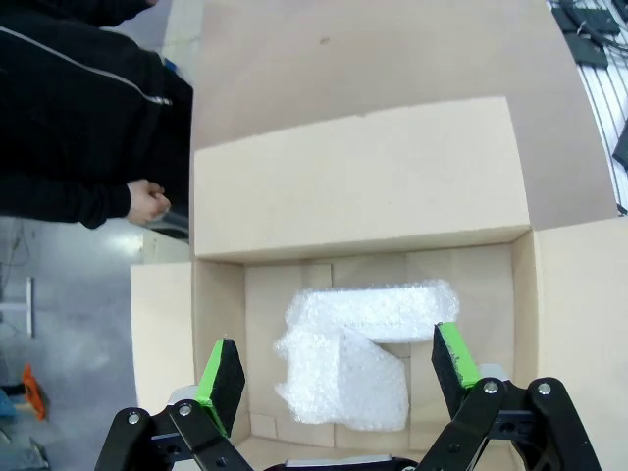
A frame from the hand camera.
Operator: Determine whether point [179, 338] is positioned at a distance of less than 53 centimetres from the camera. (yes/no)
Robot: yes
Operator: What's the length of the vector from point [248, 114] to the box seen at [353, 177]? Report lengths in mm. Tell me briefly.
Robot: The Euclidean distance from point [248, 114] to the box seen at [353, 177] measures 261 millimetres.
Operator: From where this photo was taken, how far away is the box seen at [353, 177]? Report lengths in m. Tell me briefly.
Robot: The camera is separated from the box seen at [353, 177] by 0.324 metres.
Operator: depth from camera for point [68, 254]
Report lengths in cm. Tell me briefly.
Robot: In camera coordinates, point [68, 254] has a depth of 204.5 centimetres.
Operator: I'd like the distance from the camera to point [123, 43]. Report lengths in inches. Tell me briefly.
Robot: From the lens, point [123, 43] is about 21.5 inches away.
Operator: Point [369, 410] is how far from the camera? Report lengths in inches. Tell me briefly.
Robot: From the lens, point [369, 410] is about 11.4 inches away.
